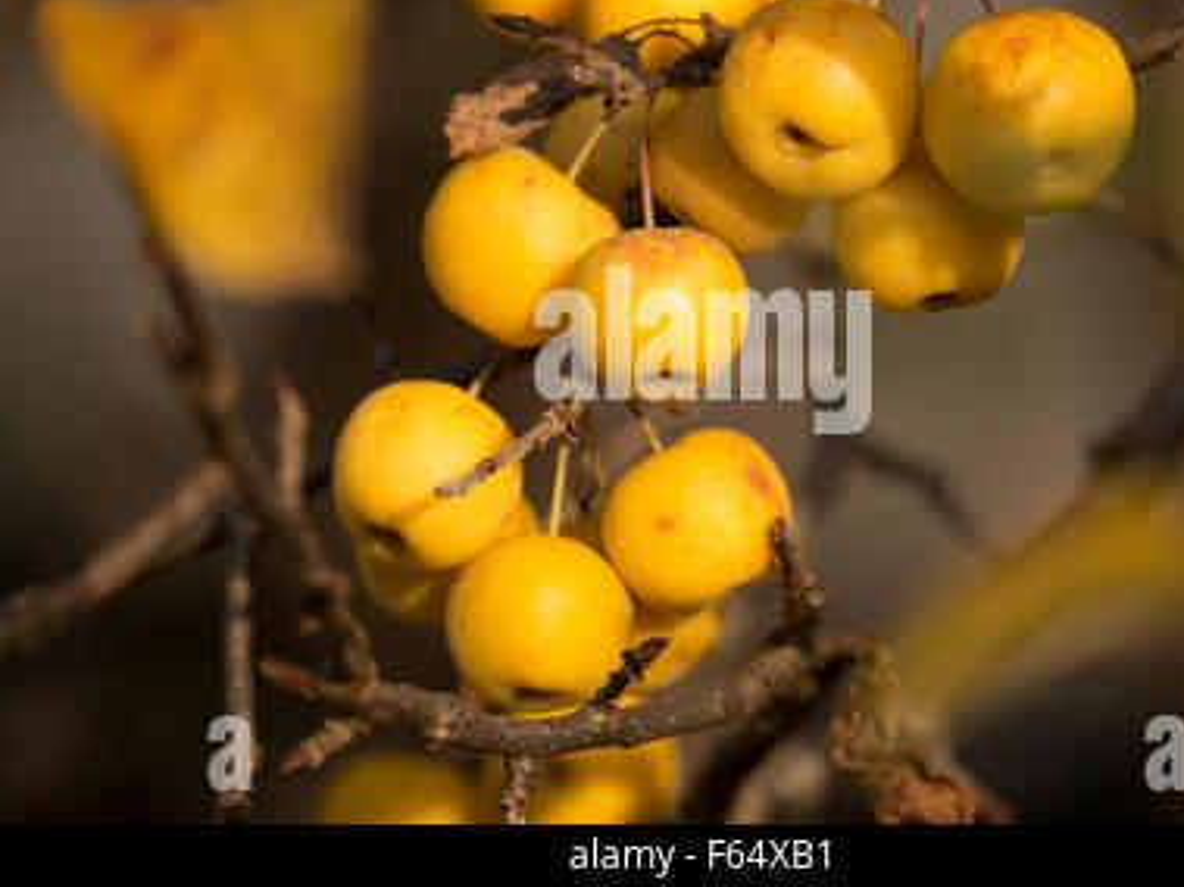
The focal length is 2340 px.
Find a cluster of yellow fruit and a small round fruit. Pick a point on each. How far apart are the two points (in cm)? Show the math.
Cluster of yellow fruit: pixel (551, 579), depth ~ 30.2 cm
Small round fruit: pixel (1029, 110), depth ~ 27.6 cm
Gap in the image plane ~ 8.2 cm
Depth gap = 30.2 - 27.6 = 2.6 cm
Distance = sqrt(gap in the image plane**2 + depth gap**2) = sqrt(8.2**2 + 2.6**2) = 8.6 cm
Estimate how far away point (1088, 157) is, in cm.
28.0
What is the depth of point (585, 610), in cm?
30.2
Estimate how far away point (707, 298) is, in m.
0.290
